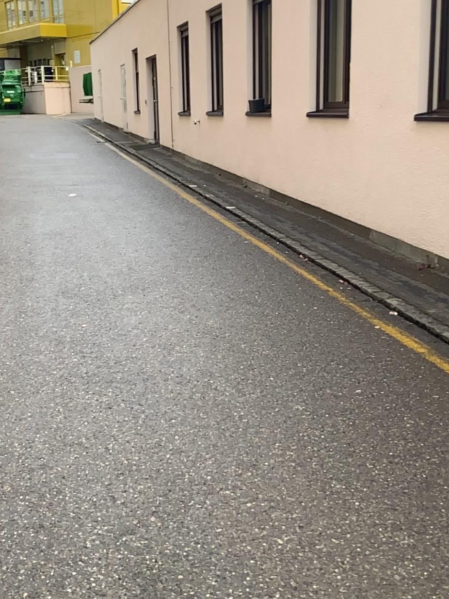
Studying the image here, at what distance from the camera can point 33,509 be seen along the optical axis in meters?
2.87

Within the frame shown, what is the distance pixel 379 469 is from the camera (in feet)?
10.6

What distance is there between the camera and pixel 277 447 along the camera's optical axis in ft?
11.2

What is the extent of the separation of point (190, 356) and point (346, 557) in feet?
6.57

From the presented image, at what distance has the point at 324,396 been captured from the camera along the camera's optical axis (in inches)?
156

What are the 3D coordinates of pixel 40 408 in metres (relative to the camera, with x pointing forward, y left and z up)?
(3.75, 0.89, -0.53)

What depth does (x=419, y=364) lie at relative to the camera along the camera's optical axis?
4.47 meters

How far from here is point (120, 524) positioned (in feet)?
9.17

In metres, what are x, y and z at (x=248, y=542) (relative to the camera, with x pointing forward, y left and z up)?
(2.70, -0.08, -0.84)

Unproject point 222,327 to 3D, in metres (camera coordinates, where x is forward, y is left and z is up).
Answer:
(4.98, 0.01, -0.18)

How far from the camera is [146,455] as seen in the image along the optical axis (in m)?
3.31

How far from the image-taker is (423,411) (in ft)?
12.6

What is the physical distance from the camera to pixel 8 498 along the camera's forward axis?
2.93m
